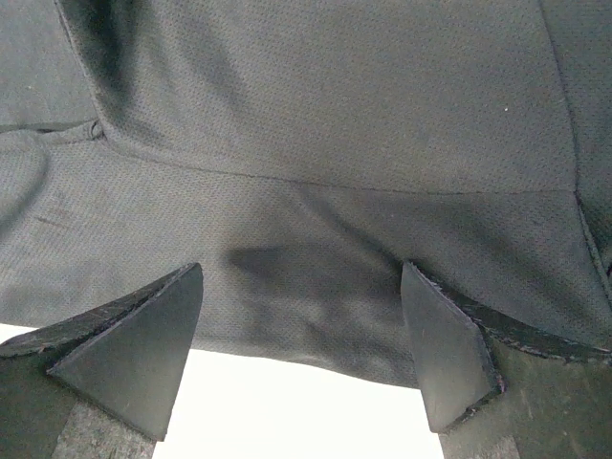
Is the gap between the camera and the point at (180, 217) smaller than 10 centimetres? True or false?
False

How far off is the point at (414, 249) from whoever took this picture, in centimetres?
14.5 centimetres

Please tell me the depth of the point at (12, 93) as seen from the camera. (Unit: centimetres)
15.6 centimetres

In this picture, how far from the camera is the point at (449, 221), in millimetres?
137 millimetres

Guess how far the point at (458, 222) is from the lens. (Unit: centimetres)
13.7 centimetres

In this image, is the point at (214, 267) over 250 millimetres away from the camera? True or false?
False

